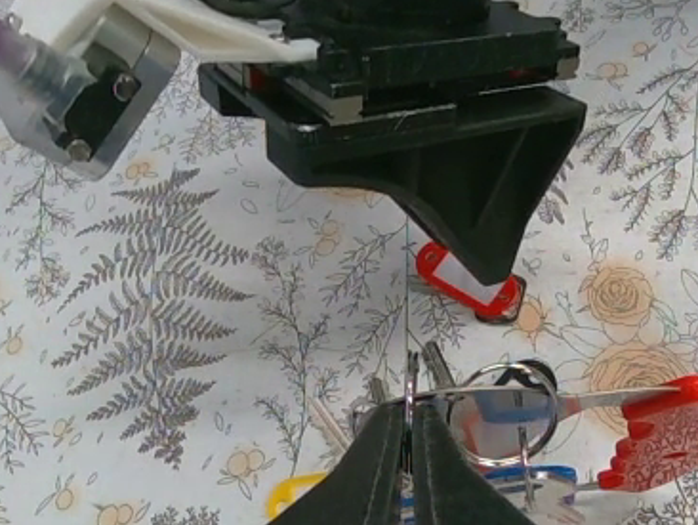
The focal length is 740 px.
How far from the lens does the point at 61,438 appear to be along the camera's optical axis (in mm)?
337

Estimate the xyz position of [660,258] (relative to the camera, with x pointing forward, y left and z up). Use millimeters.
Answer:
(296, -129, 2)

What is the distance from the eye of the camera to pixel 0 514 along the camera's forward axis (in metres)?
0.327

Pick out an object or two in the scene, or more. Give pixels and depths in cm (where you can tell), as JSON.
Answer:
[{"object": "red foot-shaped tag", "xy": [670, 428], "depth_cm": 16.6}, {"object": "keyring", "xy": [472, 394]}]

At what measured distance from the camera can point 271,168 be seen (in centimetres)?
38.0

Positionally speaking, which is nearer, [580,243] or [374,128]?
[374,128]

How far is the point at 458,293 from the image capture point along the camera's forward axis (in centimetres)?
31.0

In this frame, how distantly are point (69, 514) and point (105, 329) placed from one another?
86mm

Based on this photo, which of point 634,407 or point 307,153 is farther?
point 307,153

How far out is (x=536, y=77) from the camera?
0.224m

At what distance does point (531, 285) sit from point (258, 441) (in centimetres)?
13.1

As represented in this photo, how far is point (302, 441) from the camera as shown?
0.992ft

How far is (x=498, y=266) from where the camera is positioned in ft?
0.896

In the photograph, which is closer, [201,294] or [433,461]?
[433,461]

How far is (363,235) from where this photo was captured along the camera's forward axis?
344 millimetres

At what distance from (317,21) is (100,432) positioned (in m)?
0.215

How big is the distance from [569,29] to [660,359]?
7.12 inches

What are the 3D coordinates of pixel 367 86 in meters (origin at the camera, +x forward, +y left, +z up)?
(0.183, -0.005, 0.042)
